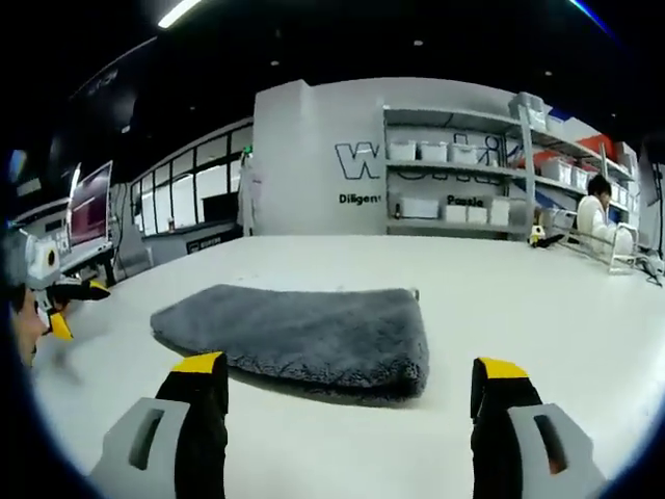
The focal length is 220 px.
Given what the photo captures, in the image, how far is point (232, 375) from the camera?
0.180m

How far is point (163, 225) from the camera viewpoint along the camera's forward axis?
3870 mm

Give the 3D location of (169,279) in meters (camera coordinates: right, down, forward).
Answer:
(-0.485, 0.055, 0.467)

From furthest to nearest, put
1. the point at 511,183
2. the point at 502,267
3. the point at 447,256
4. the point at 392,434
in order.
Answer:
1. the point at 511,183
2. the point at 447,256
3. the point at 502,267
4. the point at 392,434

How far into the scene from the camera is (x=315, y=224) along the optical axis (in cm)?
266.5

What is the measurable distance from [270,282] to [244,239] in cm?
70.5

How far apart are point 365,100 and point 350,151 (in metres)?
0.729

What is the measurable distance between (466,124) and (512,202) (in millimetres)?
1022

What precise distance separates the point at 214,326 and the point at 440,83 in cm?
320.8

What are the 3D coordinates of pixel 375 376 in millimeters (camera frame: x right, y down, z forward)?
(24, 90, 150)

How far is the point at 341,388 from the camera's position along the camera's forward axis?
0.525 feet

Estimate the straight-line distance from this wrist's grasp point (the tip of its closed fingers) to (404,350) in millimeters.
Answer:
59

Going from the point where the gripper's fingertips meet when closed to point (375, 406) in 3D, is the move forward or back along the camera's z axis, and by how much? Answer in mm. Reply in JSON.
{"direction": "forward", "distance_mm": 23}

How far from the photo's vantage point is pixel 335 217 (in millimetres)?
2640

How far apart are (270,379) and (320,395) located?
5.3 centimetres

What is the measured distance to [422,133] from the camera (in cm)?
216.5

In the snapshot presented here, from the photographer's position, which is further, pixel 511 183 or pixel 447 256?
pixel 511 183

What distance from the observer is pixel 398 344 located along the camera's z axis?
0.581 ft

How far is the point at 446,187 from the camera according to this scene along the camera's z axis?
2273 millimetres

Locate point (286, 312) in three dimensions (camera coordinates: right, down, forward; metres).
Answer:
(-0.069, 0.063, 0.248)

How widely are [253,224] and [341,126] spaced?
160.9cm

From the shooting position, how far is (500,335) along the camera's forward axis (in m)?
0.219

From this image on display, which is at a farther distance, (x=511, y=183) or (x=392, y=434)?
(x=511, y=183)

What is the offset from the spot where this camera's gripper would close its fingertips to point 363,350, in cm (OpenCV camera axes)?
(0.5, 2.3, 4.9)

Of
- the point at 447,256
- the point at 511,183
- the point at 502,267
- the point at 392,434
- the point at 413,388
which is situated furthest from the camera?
the point at 511,183

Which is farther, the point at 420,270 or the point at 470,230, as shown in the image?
the point at 470,230

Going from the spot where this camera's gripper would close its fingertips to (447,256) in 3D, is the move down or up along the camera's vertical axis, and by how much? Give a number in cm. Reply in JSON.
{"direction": "up", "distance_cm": 6.4}
